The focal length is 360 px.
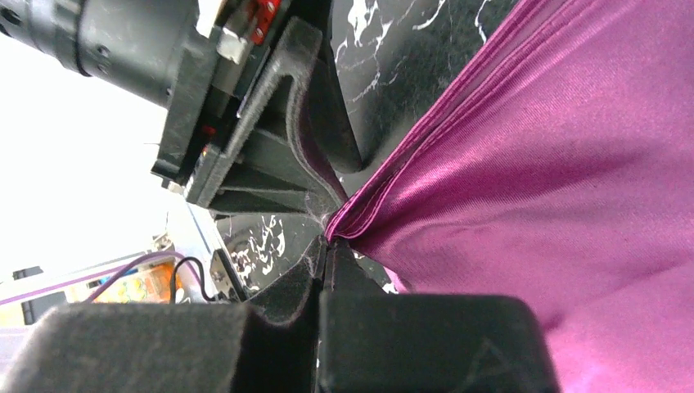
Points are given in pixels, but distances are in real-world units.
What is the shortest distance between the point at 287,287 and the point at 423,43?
0.449 feet

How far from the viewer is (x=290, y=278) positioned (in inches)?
3.74

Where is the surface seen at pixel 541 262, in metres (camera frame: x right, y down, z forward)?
(0.081, 0.026, 0.148)

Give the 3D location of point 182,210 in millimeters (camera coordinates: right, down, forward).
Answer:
(-273, 18, 586)

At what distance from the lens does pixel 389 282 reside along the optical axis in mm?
227

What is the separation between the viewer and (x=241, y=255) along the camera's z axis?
422 millimetres

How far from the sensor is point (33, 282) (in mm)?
591

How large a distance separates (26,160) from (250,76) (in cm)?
48.0

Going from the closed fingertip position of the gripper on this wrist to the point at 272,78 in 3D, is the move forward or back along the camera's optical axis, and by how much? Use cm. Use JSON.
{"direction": "back", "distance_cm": 4.8}

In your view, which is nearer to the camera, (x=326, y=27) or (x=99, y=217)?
(x=326, y=27)

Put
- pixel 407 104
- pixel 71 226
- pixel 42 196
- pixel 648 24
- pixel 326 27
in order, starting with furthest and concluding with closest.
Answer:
pixel 71 226
pixel 42 196
pixel 407 104
pixel 326 27
pixel 648 24

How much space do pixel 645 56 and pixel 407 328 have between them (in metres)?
0.128

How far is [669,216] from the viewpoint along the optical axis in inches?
4.38

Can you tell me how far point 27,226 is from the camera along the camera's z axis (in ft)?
1.701

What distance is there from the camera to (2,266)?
55.4 centimetres

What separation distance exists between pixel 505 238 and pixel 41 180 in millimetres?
577

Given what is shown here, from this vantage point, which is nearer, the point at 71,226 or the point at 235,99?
the point at 235,99

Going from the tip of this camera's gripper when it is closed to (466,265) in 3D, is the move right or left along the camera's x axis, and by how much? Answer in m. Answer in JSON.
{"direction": "right", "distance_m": 0.067}

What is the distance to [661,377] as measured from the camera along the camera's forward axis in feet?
0.407

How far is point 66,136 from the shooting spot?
0.442 meters

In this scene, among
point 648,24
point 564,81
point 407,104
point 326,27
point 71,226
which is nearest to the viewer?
point 648,24

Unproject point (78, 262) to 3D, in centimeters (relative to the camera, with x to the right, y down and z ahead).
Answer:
(-49.6, 11.4, 64.6)

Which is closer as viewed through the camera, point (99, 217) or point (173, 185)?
point (173, 185)

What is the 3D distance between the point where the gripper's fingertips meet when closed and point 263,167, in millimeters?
46

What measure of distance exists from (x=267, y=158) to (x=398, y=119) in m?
0.076

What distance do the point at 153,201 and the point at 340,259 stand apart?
2.043 ft

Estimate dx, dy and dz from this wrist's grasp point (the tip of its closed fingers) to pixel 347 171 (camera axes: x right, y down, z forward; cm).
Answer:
(0.8, -3.6, 7.6)
